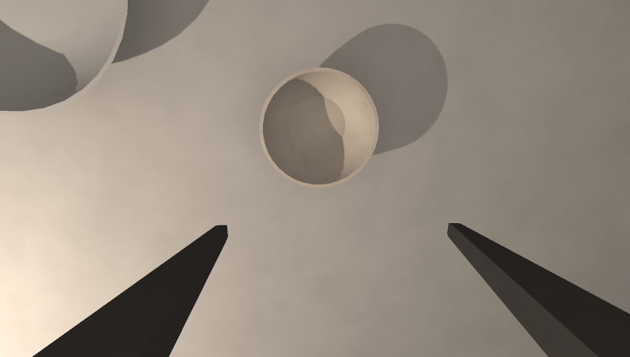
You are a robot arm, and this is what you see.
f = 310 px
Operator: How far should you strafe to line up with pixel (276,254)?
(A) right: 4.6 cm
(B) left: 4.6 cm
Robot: B
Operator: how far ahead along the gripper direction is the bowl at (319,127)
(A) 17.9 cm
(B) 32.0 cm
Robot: A
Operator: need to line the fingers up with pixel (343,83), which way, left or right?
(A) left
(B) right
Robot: B
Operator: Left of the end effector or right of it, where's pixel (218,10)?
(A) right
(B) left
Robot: B
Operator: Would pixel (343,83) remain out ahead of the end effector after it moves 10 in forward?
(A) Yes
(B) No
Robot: B
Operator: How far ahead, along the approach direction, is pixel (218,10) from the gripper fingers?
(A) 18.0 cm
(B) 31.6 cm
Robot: A
